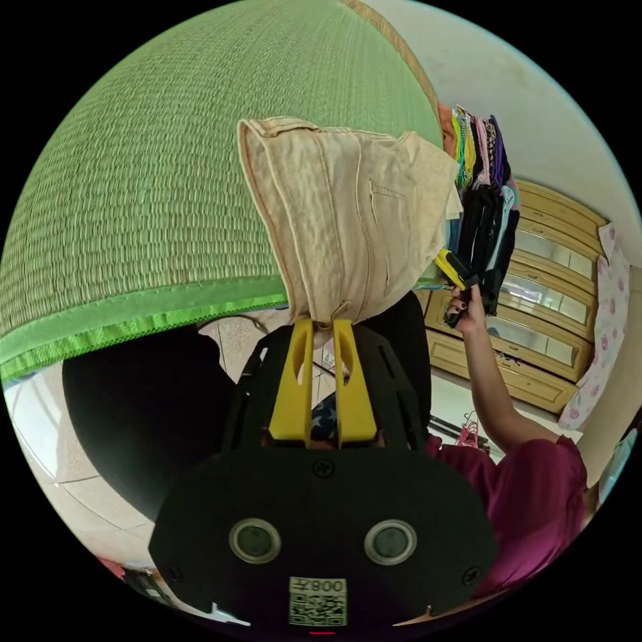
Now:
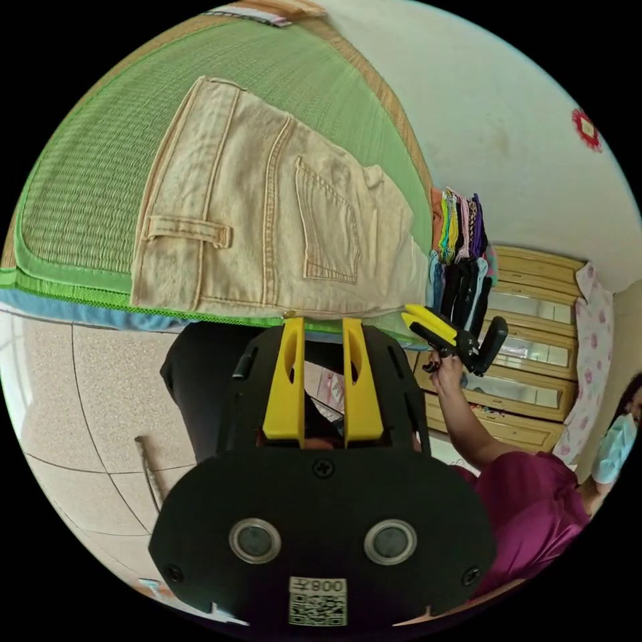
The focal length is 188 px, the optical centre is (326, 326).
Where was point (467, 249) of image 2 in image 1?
[488, 174]
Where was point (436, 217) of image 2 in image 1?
[447, 136]
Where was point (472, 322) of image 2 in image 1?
[497, 259]
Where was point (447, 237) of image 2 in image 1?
[463, 160]
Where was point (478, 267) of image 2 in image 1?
[503, 196]
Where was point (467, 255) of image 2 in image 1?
[487, 181]
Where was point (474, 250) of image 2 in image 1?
[496, 177]
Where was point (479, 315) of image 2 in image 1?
[504, 253]
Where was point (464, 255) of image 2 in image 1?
[484, 182]
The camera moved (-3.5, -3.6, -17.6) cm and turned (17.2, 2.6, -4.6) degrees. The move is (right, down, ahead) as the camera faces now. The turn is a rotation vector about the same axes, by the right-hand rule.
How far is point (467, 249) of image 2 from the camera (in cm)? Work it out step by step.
Match in image 1: (488, 174)
Lens distortion: too large to triangulate
Estimated depth ~ 113.5 cm
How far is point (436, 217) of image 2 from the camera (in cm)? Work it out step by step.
Match in image 1: (447, 136)
Lens distortion: too large to triangulate
Estimated depth ~ 125.7 cm
